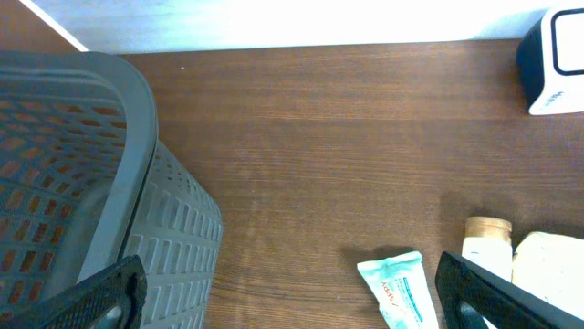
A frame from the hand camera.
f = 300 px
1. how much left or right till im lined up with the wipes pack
Right 124 mm
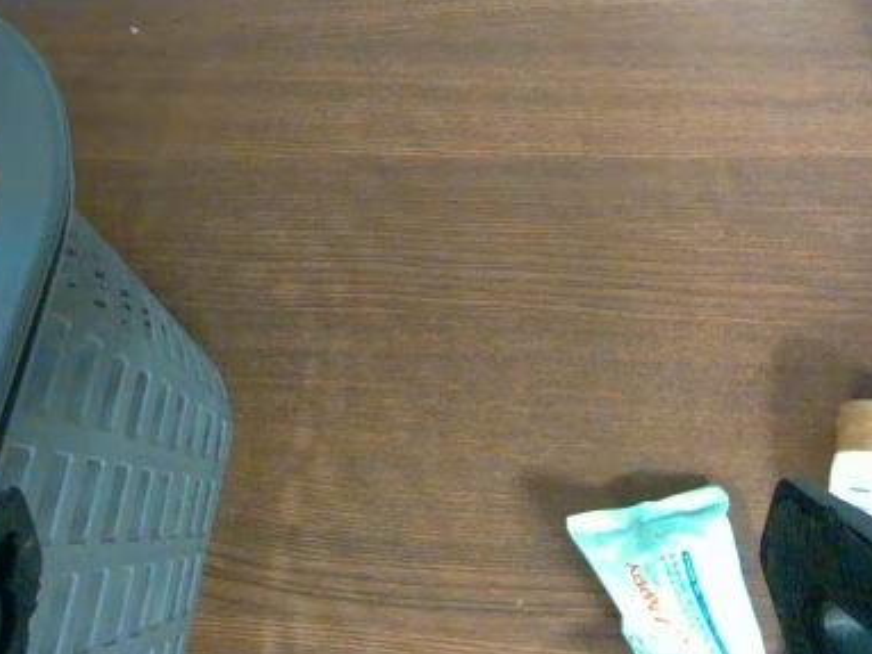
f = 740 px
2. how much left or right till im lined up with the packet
Right 124 mm
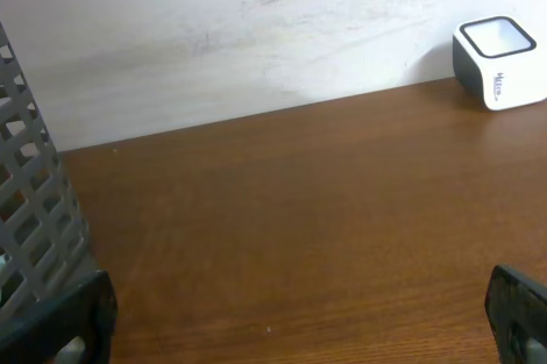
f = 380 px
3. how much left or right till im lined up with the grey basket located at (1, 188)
Left 205 mm
